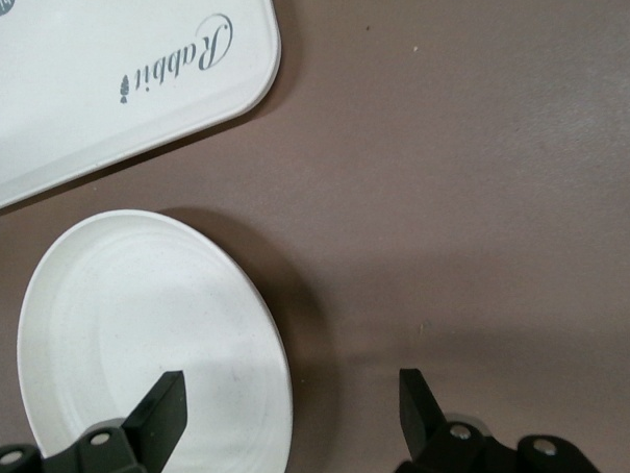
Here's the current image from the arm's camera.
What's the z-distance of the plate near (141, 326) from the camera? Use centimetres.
About 25.4 cm

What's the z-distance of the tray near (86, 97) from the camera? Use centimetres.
About 26.0 cm

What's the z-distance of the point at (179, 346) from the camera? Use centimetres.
About 24.4 cm

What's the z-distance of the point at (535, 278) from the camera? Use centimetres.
About 17.6 cm

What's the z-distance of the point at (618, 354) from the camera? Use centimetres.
About 16.7 cm

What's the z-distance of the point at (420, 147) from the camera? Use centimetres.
About 19.0 cm

